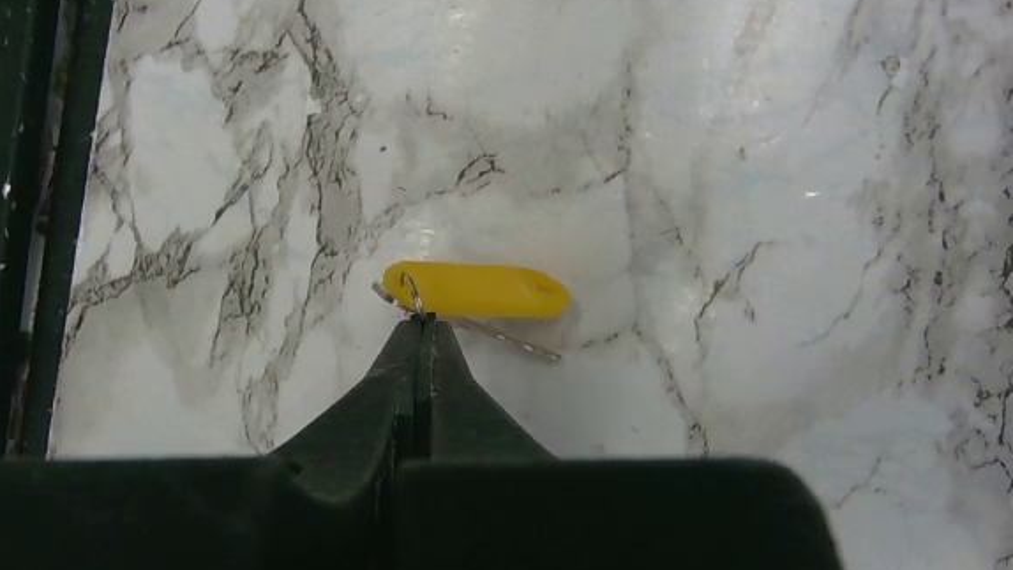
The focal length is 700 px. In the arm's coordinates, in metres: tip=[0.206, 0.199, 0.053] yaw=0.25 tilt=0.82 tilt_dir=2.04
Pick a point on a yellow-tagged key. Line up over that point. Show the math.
Yellow-tagged key: pixel (477, 290)
Going straight down, the gripper lands at: (442, 323)
Offset right in the picture ≈ 0.007 m
Offset up in the picture ≈ 0.007 m
Picture right, in the arm's axes = (cos(yaw), sin(yaw)) = (cos(0.25), sin(0.25)) = (0.969, 0.247)
Picture up, in the arm's axes = (-sin(yaw), cos(yaw)) = (-0.247, 0.969)
Move = offset right * picture right + offset up * picture up = 0.007 * (0.969, 0.247) + 0.007 * (-0.247, 0.969) = (0.005, 0.009) m
New position = tip + move = (0.206, 0.199) + (0.005, 0.009) = (0.211, 0.208) m
Distance to move = sqrt(0.005^2 + 0.009^2) = 0.010 m
Lined up before moving (within 0.02 m)? 0.010 < 0.02, so yes
